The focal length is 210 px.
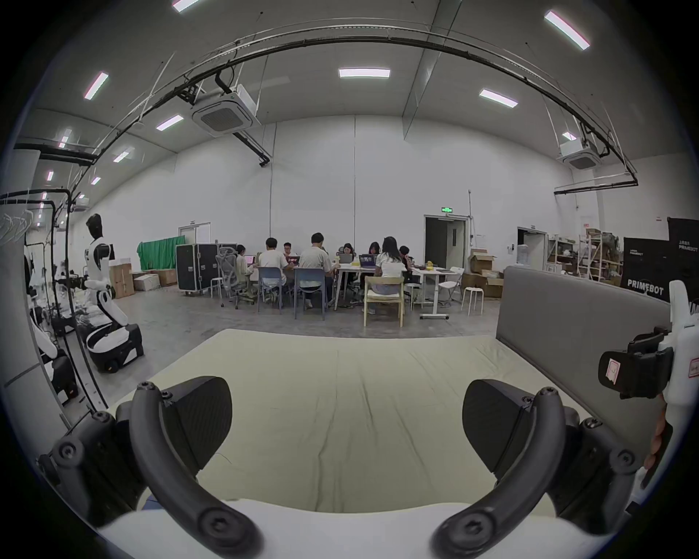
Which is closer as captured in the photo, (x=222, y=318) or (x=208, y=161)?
(x=222, y=318)

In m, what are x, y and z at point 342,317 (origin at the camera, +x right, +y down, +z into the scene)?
(-0.113, 0.597, 3.303)

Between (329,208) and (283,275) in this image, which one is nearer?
(283,275)

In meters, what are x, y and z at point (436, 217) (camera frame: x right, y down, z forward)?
(2.639, -1.939, 5.776)

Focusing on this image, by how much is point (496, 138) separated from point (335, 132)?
19.165ft

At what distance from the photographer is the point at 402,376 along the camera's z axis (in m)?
0.89

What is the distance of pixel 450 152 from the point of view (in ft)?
17.63

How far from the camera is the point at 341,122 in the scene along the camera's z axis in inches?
209.90

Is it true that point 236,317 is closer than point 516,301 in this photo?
No

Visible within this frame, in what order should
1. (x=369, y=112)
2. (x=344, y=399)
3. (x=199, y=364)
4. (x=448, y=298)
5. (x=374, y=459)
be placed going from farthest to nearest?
(x=369, y=112) > (x=448, y=298) > (x=199, y=364) > (x=344, y=399) > (x=374, y=459)

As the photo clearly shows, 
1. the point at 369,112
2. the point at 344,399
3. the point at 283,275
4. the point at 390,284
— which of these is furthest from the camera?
the point at 369,112

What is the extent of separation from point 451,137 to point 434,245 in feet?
12.63

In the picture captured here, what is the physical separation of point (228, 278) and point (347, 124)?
568.8cm

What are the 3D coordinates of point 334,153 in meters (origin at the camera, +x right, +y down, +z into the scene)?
(-0.468, -3.884, 5.522)

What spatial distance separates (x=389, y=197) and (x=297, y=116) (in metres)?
4.07

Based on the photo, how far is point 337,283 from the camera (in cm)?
363.8

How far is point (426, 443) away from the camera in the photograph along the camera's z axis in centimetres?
49.3

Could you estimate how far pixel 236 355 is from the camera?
3.329 feet

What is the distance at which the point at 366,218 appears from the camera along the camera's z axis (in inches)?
229.67

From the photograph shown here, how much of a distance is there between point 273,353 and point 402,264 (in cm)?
225.0

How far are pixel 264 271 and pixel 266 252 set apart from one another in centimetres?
36.1

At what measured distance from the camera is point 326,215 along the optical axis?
5848mm

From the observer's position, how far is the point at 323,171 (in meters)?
5.63
